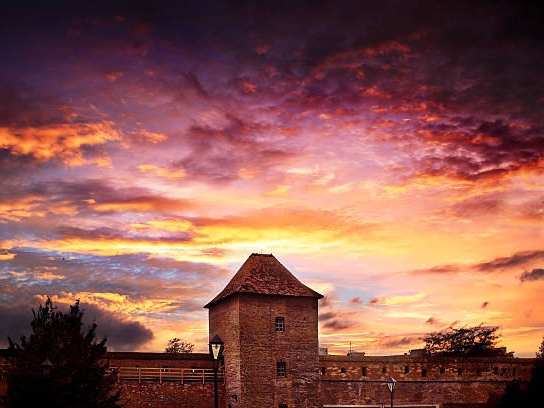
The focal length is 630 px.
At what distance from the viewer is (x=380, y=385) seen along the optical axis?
42.7 meters

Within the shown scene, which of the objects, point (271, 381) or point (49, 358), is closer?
point (49, 358)

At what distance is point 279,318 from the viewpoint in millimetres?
40056

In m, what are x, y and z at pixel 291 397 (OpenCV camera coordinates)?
(1.20, 11.94, 38.70)

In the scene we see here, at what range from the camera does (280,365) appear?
129ft

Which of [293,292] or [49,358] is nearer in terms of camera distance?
[49,358]

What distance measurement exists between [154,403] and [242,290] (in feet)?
27.5

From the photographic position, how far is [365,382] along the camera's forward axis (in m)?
42.4

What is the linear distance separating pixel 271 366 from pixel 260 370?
2.65 feet

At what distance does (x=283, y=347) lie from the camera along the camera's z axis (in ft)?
129

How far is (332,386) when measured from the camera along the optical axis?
41370 mm

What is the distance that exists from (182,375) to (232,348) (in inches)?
144

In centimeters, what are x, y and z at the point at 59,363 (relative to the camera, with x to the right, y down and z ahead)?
(-761, 572, 2256)

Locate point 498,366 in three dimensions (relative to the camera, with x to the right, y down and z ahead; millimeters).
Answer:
(16543, 11891, 45770)

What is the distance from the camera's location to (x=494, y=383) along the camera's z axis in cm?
4530

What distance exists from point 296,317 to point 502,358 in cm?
1686

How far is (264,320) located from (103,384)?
56.1 feet

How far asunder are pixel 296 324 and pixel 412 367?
31.9 feet

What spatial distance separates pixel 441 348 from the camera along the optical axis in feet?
258

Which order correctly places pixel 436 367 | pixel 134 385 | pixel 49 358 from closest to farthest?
pixel 49 358 → pixel 134 385 → pixel 436 367

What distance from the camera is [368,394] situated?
4213 centimetres

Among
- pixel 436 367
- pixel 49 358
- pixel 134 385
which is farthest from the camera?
pixel 436 367
